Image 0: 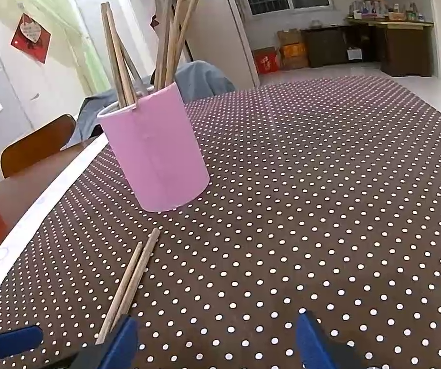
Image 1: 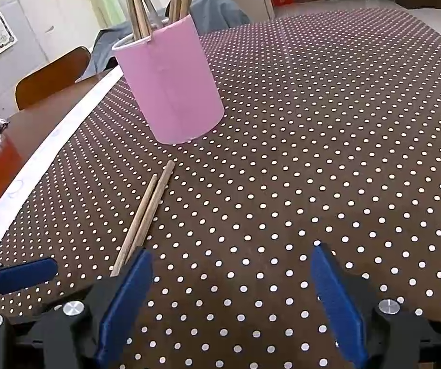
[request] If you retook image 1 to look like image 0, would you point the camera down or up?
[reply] up
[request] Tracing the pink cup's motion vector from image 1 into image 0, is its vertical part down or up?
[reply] down
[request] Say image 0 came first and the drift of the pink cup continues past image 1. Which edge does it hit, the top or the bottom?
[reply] the top
